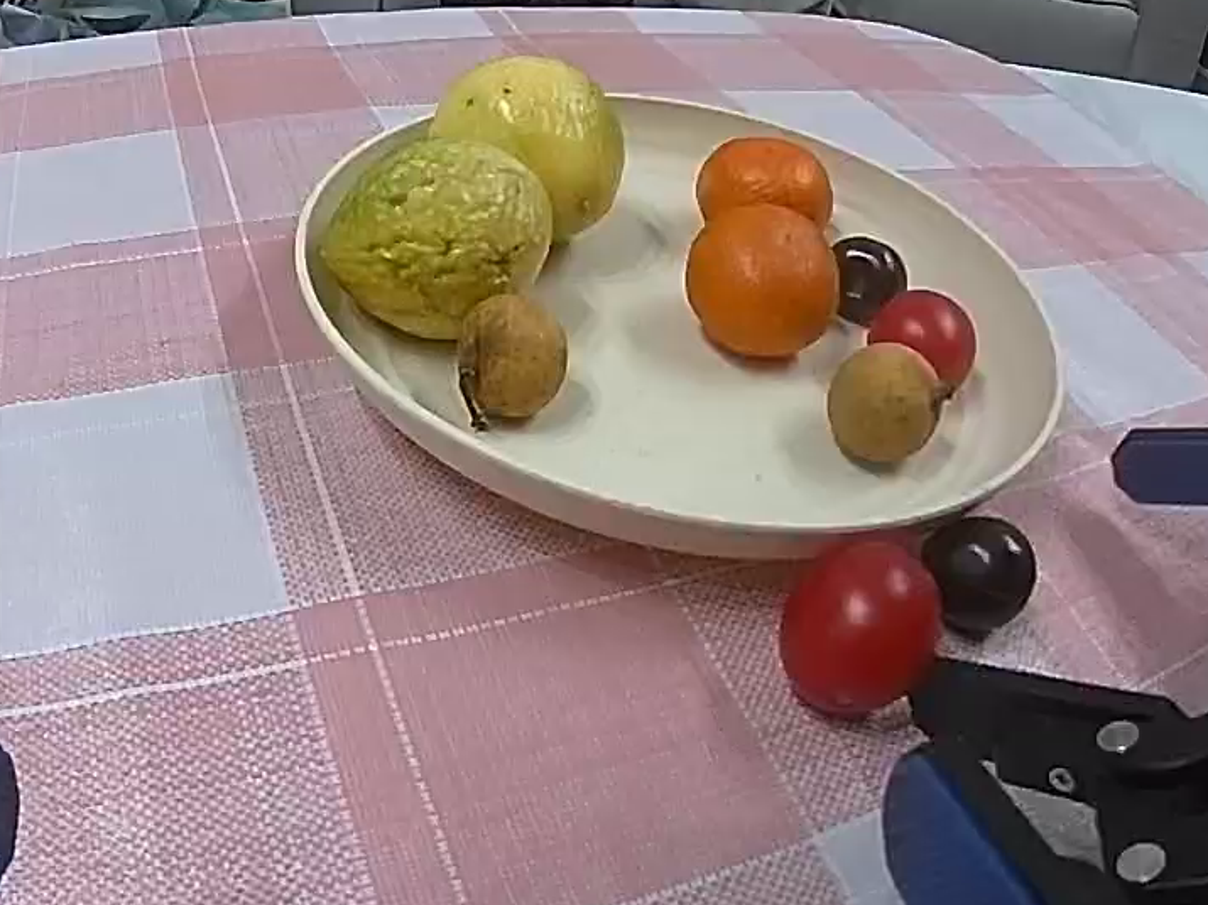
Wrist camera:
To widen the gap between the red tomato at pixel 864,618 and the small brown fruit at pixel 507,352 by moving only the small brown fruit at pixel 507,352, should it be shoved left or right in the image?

Left.

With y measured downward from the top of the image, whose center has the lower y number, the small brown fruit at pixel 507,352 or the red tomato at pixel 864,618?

The small brown fruit.

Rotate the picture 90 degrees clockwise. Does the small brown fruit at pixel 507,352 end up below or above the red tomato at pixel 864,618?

Above.

